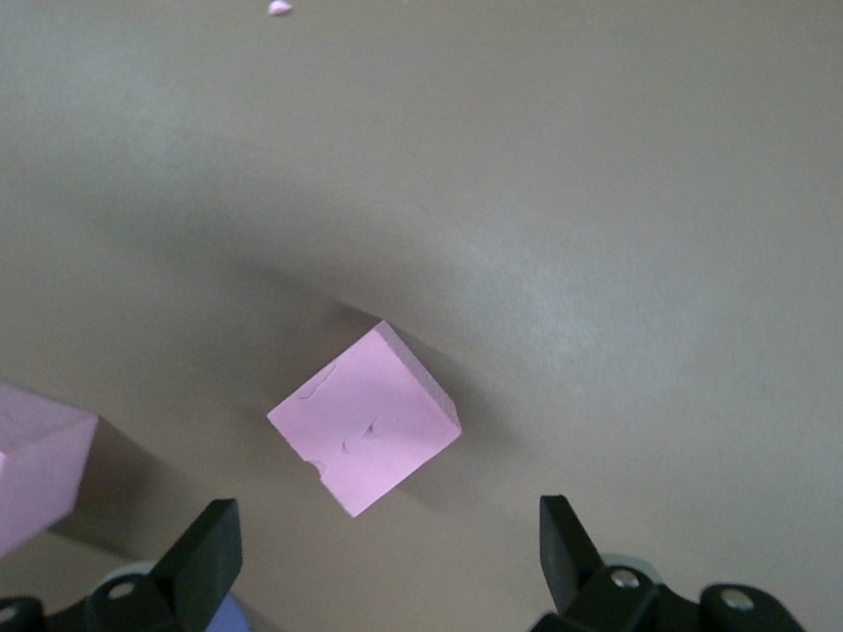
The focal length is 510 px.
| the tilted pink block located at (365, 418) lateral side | left |
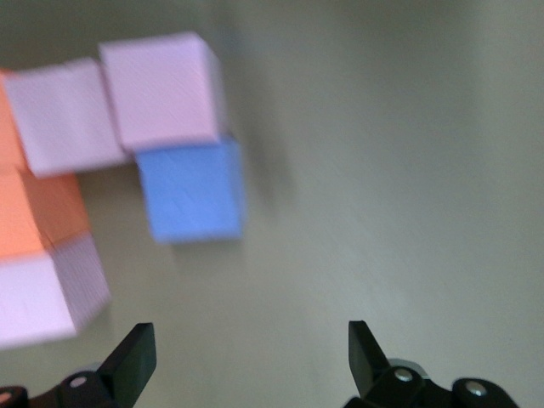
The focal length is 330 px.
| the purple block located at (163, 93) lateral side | left |
